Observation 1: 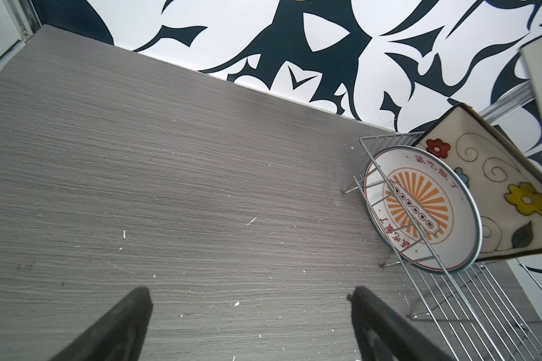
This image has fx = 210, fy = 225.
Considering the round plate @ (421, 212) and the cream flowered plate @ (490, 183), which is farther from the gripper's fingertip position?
cream flowered plate
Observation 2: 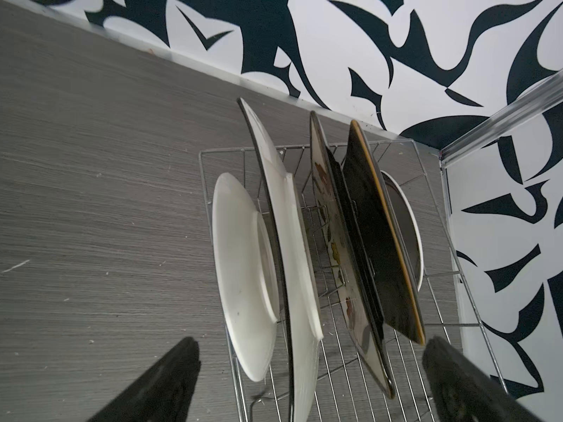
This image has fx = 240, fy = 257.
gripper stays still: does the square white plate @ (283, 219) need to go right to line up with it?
Yes.
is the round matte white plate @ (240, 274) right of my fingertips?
No.
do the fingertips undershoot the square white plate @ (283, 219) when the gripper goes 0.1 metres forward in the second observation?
No.
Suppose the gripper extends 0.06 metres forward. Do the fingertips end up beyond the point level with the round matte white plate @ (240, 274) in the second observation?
No.
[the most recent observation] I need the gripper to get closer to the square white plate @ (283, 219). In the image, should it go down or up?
up
